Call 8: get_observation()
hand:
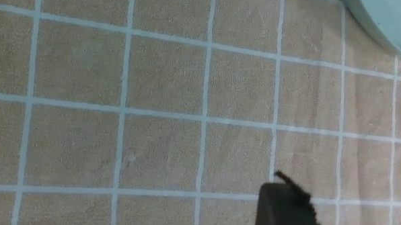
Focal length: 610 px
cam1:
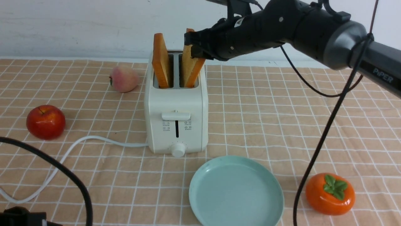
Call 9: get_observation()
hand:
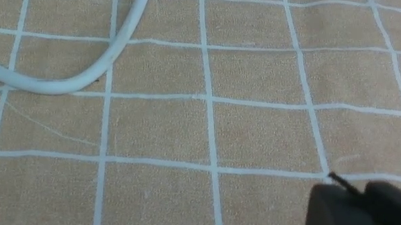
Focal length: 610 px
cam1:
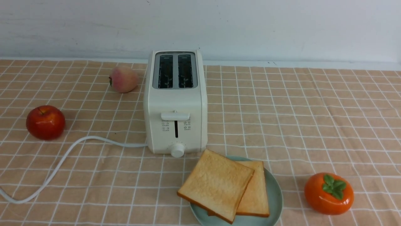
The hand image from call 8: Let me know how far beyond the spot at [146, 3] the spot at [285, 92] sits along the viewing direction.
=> 0.059 m.
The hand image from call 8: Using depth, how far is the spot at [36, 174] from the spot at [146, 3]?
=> 0.101 m.
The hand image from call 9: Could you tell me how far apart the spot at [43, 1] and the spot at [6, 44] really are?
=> 0.037 m.
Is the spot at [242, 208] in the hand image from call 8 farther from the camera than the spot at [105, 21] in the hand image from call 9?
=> Yes.
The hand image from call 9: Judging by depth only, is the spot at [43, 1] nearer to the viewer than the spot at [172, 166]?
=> No.
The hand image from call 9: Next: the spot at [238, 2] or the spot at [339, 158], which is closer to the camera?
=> The spot at [339, 158].
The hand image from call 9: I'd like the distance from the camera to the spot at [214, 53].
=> 0.295 m.
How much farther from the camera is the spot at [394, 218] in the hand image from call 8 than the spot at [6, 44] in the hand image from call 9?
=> 0.152 m.
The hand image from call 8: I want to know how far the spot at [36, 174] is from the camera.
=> 0.265 m.
